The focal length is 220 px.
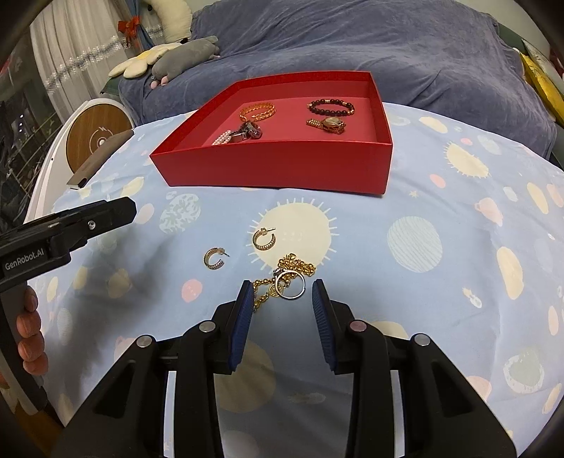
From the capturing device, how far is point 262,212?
0.596 feet

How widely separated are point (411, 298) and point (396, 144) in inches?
6.85

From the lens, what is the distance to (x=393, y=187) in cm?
17.4

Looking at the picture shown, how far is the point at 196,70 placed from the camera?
791 mm

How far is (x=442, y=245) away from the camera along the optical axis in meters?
0.13

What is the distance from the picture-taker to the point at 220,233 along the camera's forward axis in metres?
0.18

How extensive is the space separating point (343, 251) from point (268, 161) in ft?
0.30

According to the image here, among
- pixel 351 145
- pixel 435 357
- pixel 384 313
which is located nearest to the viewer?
pixel 435 357

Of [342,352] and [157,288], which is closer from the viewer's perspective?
[342,352]

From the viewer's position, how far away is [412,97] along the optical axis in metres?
0.52

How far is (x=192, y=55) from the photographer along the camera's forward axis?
32.76 inches

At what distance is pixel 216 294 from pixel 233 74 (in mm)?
873

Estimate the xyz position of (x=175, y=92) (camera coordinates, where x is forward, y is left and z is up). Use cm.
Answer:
(79.4, 51.3, 65.0)

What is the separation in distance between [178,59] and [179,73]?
94 mm

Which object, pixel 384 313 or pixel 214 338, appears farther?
pixel 384 313

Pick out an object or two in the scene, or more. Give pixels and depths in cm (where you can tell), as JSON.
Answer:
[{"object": "silver ring", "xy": [291, 286]}, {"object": "red box", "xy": [275, 166], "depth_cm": 17.3}, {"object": "planet-print cloth", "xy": [441, 197], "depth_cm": 15.7}]

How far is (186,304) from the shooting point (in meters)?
0.14

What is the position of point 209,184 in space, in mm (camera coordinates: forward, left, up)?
(214, 76, 46)
